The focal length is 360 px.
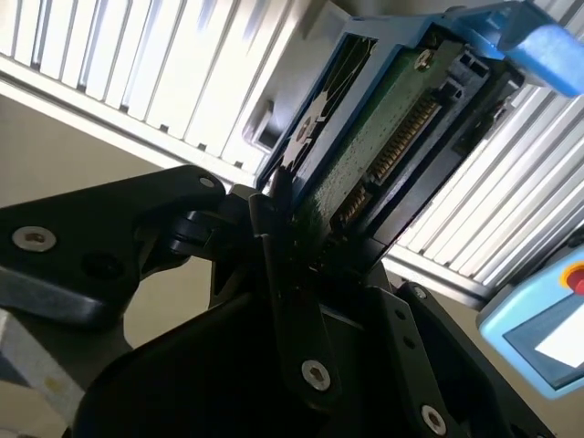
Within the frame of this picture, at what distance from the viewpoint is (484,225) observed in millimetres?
408

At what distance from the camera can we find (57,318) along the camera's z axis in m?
0.06

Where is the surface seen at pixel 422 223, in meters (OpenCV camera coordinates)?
(0.150, 0.007, 0.408)

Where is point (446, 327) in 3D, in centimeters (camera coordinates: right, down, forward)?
(4.5, 3.2, 10.4)

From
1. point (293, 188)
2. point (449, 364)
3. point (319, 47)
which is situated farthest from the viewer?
point (319, 47)

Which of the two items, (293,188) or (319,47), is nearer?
(293,188)

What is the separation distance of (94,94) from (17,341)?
349 millimetres

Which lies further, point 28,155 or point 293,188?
point 28,155

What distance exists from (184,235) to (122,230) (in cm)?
2.7

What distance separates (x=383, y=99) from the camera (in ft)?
0.37

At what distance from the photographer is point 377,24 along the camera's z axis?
0.461ft

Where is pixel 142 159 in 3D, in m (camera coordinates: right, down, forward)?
(-0.153, -0.060, 0.375)

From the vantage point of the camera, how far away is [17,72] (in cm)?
33.3

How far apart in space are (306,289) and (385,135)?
0.163 feet

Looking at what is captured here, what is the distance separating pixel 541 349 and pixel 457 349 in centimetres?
47.3

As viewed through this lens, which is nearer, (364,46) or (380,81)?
(380,81)

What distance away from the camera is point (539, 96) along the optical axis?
0.34 metres

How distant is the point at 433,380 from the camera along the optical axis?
78 mm

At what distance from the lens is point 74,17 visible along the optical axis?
12.37 inches

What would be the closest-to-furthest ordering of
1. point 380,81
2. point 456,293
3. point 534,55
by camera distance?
point 534,55
point 380,81
point 456,293

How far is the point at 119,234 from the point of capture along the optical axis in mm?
78

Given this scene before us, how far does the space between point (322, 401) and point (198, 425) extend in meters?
0.02

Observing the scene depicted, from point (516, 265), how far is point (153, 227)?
466 mm
